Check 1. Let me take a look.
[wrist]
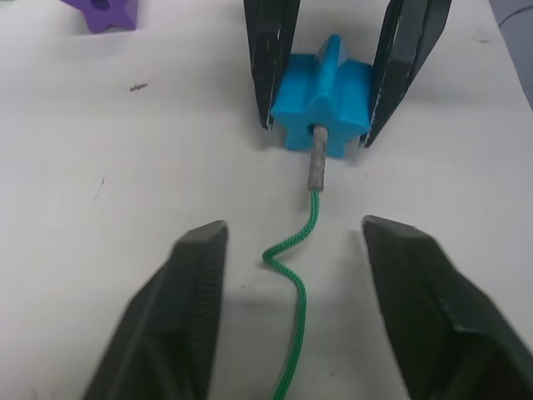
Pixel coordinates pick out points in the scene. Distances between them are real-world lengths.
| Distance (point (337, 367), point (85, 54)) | 173 mm |
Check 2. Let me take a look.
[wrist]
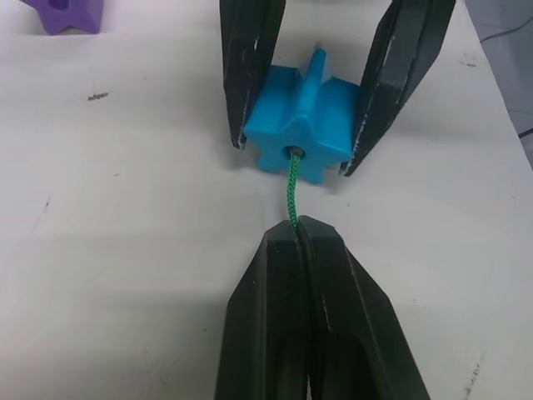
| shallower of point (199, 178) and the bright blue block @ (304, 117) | the bright blue block @ (304, 117) |
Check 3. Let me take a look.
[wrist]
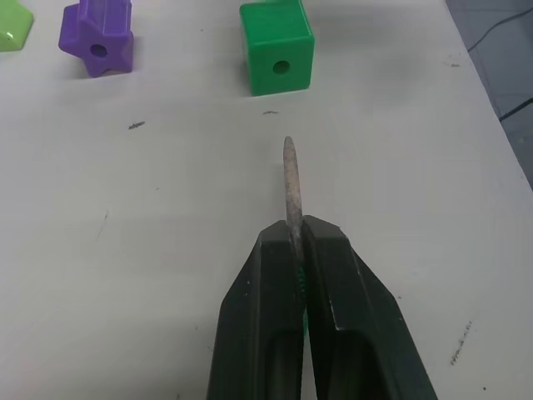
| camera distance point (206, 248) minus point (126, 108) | -43 mm |
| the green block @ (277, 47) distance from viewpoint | 137 mm |
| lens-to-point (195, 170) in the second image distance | 111 mm |
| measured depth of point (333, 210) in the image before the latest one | 109 mm |
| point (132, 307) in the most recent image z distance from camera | 109 mm |
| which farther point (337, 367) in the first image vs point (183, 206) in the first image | point (183, 206) in the first image |
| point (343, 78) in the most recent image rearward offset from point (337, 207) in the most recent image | 35 mm |
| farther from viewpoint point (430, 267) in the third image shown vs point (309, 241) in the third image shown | point (430, 267) in the third image shown |
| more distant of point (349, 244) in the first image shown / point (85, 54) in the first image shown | point (85, 54) in the first image shown |
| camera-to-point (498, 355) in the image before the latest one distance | 90 mm |
